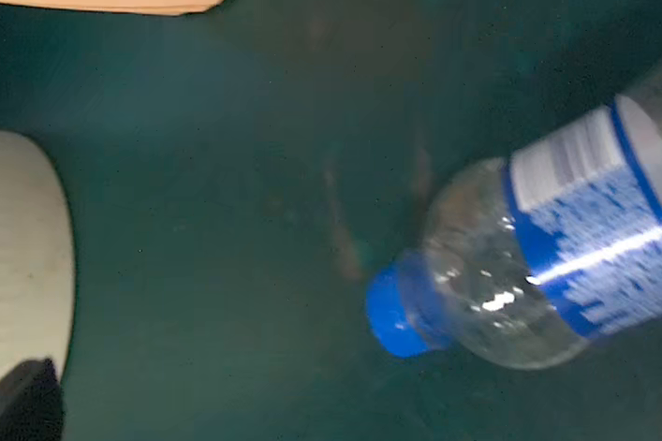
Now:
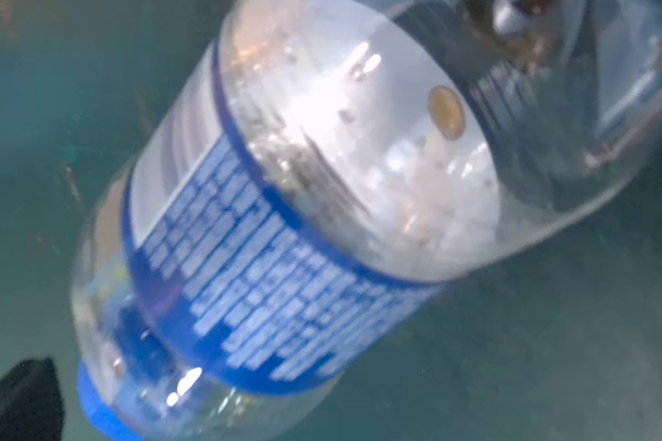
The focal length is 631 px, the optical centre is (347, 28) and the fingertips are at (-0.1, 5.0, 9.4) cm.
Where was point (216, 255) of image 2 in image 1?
[595, 227]
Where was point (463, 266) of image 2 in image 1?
out of view
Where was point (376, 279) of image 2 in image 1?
out of view
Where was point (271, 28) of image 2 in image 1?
out of view
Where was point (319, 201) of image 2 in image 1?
out of view
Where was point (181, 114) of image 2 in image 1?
[575, 143]
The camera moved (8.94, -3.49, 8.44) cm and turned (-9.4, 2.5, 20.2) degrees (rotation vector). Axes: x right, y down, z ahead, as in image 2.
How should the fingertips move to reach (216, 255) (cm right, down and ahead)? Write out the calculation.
In image 1: (595, 227)
Lens distortion: small
With the camera's turn undone = (595, 227) rotated by (9.4, -2.5, -20.2) degrees = (592, 30)
Shift in x = 592 - 216 = 376 px
Pixels from centre = 592 - 347 = 245 px
Depth = (focal length * move right - pixels from centre * move ahead) / shift = (631 * 8.94 - 245 * 8.44) / 376 = (5641.14 - 2067.8) / 376 = 3573.34 / 376 = 9.5 cm
Right of the camera ~ -2.0 cm
Down from the camera ~ 3.2 cm
From the fingertips = (right, down, depth) - fingertips = (-2.0, 3.2, 9.5) - (-0.1, 5.0, 9.4) = (-1.9, -1.8, 0.1) cm
If I closed now, would that point be between the fingertips? maybe
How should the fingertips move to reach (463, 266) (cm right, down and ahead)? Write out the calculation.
In image 1: out of view, so can't triangulate
Estimated depth ~ 8.9 cm
Right of the camera ~ 1.6 cm
Down from the camera ~ 3.2 cm
From the fingertips = (right, down, depth) - fingertips = (1.6, 3.2, 8.9) - (-0.1, 5.0, 9.4) = (1.7, -1.8, -0.5) cm
If I closed now, would that point be between the fingertips? no
